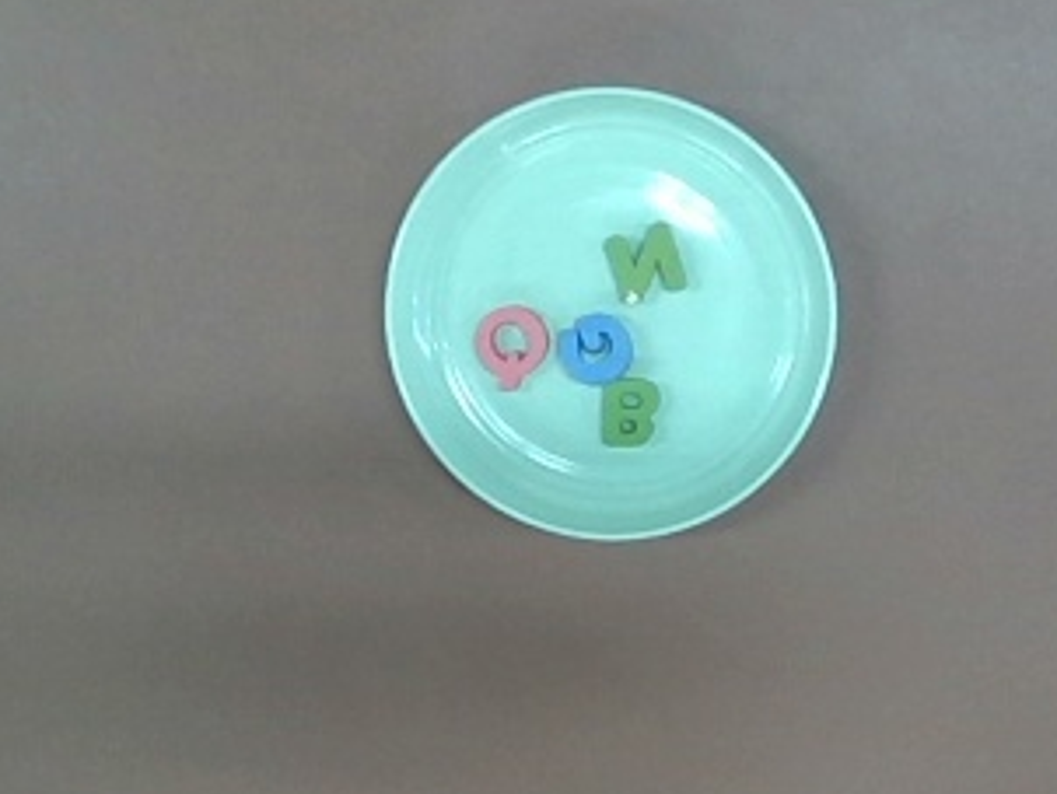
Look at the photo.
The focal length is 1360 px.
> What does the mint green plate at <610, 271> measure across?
19.8 centimetres
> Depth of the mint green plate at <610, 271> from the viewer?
61.3 centimetres
